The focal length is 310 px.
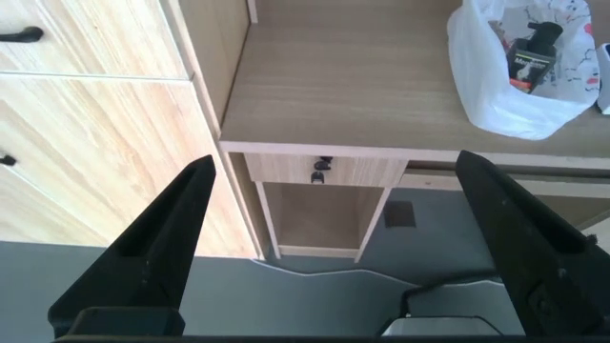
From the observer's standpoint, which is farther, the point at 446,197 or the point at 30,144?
the point at 446,197

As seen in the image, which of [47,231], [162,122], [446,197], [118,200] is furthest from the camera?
[446,197]

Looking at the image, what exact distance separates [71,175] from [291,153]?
471 mm

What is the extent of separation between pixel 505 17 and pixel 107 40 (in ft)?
2.344

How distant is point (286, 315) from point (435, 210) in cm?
69.0

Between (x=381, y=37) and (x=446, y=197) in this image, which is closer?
(x=381, y=37)

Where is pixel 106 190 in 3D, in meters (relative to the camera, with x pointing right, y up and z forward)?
(-0.436, -0.025, 0.699)

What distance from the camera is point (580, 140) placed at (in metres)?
0.518

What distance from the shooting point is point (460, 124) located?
20.97 inches

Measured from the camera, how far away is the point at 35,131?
1.741ft

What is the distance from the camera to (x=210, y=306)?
1.062 m

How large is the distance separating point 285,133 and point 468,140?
0.977 feet

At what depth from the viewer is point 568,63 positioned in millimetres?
504

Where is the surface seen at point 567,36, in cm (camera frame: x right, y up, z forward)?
(44.3, 23.9, 52.9)

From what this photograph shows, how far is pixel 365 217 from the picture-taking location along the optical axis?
3.042 ft

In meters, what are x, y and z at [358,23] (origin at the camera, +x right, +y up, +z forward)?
(0.121, 0.341, 0.693)

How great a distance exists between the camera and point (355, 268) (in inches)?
44.56

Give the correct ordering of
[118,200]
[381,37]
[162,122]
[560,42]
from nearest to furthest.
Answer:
[162,122]
[560,42]
[381,37]
[118,200]

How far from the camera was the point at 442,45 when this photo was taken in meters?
0.652

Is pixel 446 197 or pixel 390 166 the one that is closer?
pixel 390 166

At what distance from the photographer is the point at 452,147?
1.660 feet

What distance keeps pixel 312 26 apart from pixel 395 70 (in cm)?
21.2

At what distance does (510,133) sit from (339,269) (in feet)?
2.543
